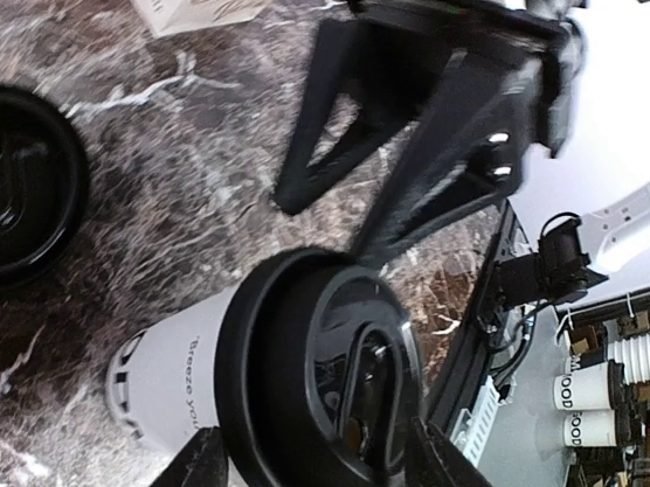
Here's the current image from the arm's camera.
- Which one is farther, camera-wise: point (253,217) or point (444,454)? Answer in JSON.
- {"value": "point (253,217)"}
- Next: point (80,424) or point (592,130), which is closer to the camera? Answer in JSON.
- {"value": "point (80,424)"}
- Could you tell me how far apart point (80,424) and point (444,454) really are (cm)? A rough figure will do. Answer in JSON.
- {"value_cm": 17}
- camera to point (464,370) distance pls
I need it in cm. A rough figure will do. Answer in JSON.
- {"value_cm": 40}
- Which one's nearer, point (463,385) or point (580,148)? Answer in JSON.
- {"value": "point (463,385)"}
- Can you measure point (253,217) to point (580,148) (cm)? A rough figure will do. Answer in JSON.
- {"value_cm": 56}
